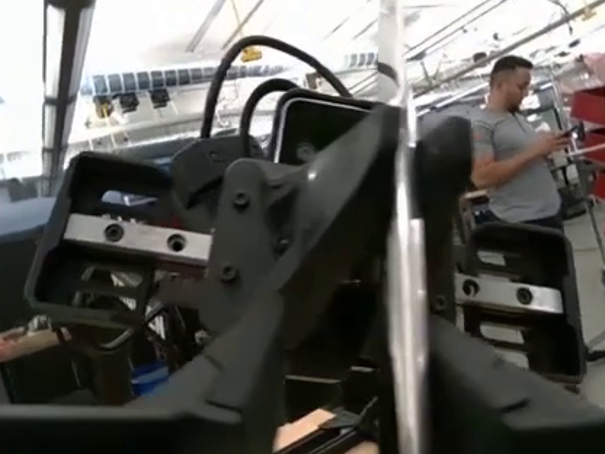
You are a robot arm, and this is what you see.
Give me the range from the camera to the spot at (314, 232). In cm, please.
about 11 centimetres
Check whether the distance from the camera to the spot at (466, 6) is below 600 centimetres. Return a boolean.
true
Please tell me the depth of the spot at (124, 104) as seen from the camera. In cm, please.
about 450 centimetres
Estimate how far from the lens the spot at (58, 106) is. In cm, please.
about 295 centimetres
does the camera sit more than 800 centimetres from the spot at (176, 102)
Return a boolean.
false
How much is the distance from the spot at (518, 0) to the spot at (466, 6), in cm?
about 47 centimetres
